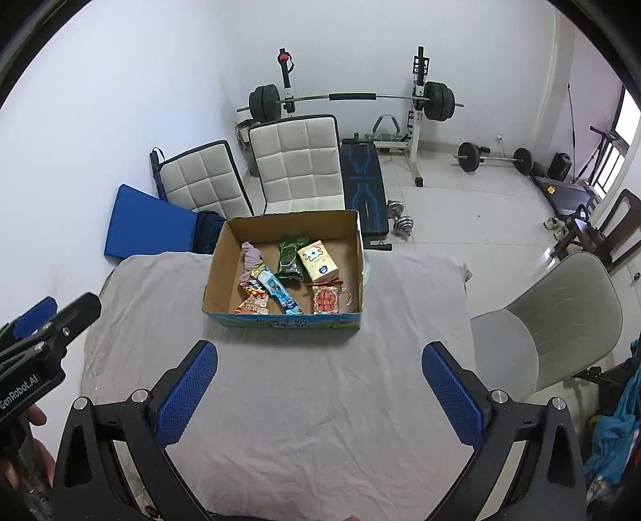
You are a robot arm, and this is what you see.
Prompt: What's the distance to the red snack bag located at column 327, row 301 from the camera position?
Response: 51.1 centimeters

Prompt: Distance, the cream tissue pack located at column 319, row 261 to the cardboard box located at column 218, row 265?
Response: 23.1 centimeters

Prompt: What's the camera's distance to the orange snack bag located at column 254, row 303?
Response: 52.8 centimeters

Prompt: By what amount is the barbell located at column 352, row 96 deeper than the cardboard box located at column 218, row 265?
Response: 81.9 centimeters

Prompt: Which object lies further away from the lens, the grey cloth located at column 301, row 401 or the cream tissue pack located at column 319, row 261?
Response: the cream tissue pack

